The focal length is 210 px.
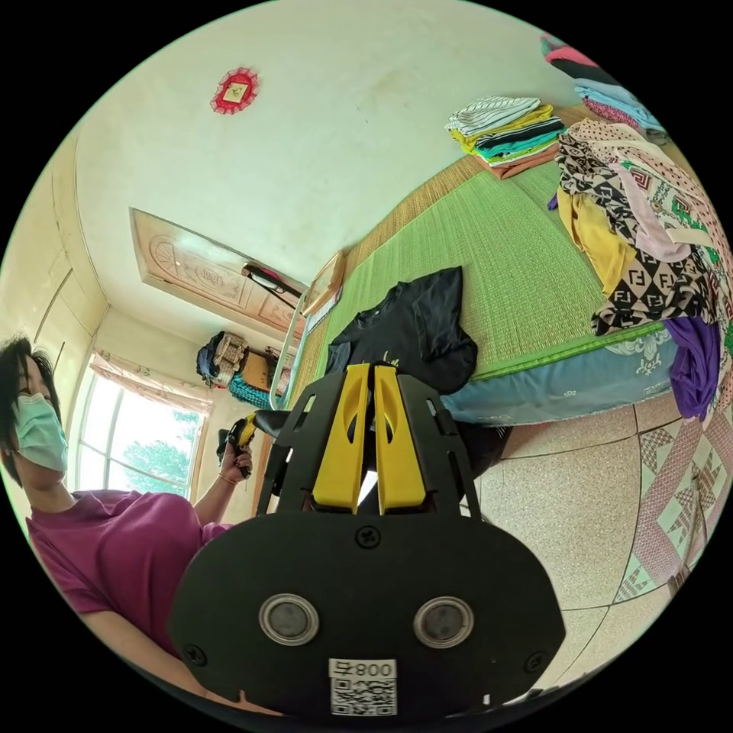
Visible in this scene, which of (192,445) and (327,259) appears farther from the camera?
(192,445)

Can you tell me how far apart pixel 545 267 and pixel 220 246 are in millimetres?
1896

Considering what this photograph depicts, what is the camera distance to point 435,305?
514 mm

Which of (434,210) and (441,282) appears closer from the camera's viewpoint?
(441,282)

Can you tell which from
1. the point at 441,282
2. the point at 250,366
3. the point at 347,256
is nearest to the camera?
the point at 441,282

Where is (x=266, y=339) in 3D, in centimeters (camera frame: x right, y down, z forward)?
(-126.2, -38.9, 242.8)

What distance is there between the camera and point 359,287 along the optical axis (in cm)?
96.3

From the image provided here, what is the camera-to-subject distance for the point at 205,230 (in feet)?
3.49

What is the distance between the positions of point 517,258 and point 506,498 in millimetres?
835

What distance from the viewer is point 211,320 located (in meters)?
2.08

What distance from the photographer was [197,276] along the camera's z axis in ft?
5.00

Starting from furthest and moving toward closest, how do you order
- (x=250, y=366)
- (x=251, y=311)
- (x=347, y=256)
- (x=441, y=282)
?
(x=250, y=366) > (x=251, y=311) > (x=347, y=256) > (x=441, y=282)

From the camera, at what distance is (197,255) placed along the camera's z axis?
1277mm

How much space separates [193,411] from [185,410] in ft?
0.52

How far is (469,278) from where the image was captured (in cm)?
46.2

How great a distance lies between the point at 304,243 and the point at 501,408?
144.7cm

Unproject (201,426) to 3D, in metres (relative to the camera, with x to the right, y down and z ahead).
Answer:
(-2.399, 0.789, 2.437)

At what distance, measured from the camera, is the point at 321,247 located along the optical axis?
1270 mm

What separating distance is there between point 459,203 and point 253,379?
8.930 feet

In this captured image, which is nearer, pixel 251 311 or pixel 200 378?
pixel 251 311

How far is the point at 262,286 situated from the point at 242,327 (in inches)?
36.63

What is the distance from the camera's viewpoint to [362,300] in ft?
2.95

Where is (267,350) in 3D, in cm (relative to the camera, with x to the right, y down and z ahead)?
(-137.1, -27.2, 267.1)
